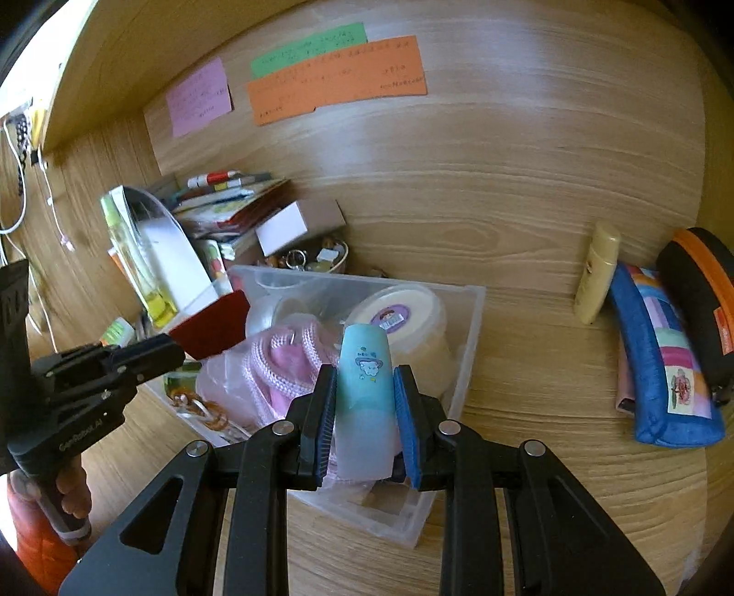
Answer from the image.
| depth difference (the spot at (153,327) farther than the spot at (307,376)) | 0.192 meters |
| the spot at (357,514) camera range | 0.091 meters |
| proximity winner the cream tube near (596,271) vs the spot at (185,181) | the cream tube near (596,271) |
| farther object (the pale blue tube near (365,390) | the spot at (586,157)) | the spot at (586,157) |
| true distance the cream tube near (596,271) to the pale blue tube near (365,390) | 0.235 meters |
